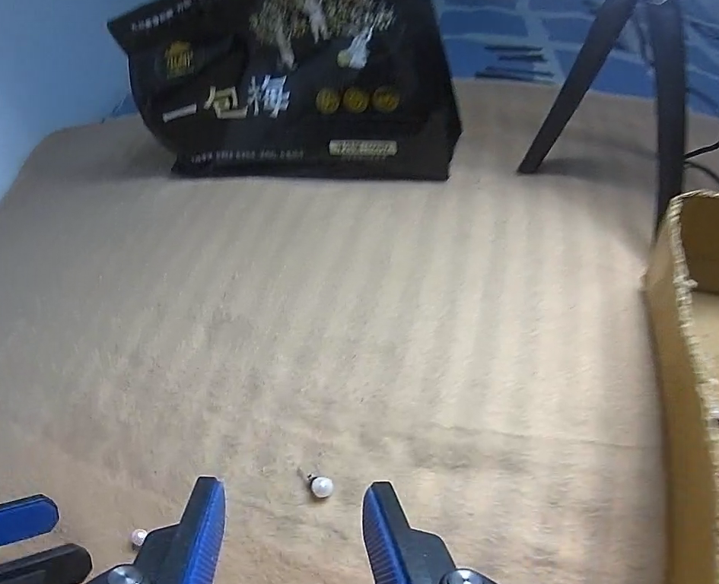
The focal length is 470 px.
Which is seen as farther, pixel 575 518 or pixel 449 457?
pixel 449 457

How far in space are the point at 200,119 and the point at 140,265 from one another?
4.93 inches

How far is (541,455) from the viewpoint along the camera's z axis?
0.181 metres

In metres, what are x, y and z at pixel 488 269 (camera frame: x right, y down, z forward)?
(0.071, -0.014, 0.252)

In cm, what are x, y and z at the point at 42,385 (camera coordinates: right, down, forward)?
(-20.9, 5.6, 25.4)

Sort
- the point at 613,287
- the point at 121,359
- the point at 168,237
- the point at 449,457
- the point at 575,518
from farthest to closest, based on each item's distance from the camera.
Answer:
the point at 168,237 > the point at 121,359 > the point at 613,287 > the point at 449,457 > the point at 575,518

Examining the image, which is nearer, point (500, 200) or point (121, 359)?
point (121, 359)

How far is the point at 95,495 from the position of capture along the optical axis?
0.649 feet

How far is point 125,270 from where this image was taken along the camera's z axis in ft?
1.014

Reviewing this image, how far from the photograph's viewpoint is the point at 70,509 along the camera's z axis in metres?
0.193

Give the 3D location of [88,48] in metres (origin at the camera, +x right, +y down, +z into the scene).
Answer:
(-0.382, -0.392, 0.553)

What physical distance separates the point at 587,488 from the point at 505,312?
0.320 ft

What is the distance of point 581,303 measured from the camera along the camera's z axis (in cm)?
22.9

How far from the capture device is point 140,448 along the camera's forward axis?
213mm

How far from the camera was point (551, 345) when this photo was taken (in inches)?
8.47

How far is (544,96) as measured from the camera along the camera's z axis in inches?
14.33

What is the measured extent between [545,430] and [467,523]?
5.4cm

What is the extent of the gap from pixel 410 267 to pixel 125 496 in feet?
0.642

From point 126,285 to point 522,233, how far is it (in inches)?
10.30

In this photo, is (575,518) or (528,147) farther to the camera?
(528,147)

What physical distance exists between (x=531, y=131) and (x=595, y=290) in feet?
0.527

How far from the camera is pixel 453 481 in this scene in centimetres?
18.0

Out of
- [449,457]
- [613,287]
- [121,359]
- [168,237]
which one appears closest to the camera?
[449,457]
